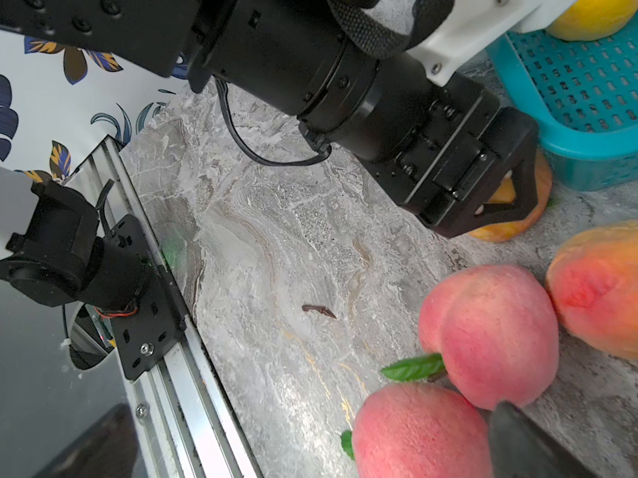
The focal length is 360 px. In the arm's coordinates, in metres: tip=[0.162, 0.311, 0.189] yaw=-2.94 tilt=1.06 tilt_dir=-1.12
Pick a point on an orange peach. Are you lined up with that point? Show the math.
Orange peach: at (507, 233)
Spot straight below the gripper: (404, 439)
Error right in the image ≈ 0.078 m
Error up in the image ≈ 0.120 m
Image right, in the arm's axes = (cos(yaw), sin(yaw)) = (cos(-2.94), sin(-2.94)) = (-0.980, -0.200)
Image up, in the arm's axes = (-sin(yaw), cos(yaw)) = (0.200, -0.980)
Move = error right × image right + error up × image up = 0.078 × (-0.980, -0.200) + 0.120 × (0.200, -0.980) = (-0.052, -0.133) m
New position = tip + move = (0.162, 0.311) + (-0.052, -0.133) = (0.110, 0.178) m
Length of the move = √((-0.052)² + (-0.133)²) = 0.143 m
Lined up (within 0.02 m)? 0.143 ≥ 0.02, so no
